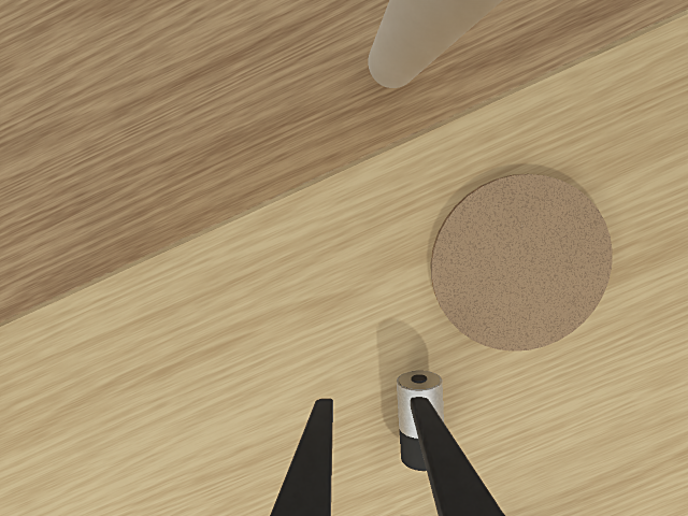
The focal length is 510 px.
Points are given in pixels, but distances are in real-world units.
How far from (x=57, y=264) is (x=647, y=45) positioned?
1.00m

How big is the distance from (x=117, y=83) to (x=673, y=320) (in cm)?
91.2

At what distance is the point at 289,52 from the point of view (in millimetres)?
897

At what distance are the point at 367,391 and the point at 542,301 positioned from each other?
11.5 cm

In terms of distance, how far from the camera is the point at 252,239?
28.6 cm

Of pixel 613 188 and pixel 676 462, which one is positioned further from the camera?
pixel 676 462

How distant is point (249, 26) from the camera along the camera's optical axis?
88.7 centimetres

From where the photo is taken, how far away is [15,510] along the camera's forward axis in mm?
319

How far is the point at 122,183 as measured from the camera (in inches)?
36.95

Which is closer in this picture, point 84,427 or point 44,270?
point 84,427

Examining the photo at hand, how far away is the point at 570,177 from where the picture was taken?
0.28 m

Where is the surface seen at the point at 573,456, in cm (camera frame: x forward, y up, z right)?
(31.9, -12.4, 14.3)

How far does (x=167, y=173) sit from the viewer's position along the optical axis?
0.94m

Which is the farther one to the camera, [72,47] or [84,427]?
[72,47]

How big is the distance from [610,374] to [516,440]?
2.71 inches

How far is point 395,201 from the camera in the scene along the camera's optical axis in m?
0.28

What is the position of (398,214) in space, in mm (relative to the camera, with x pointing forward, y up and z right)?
(285, 24, 30)
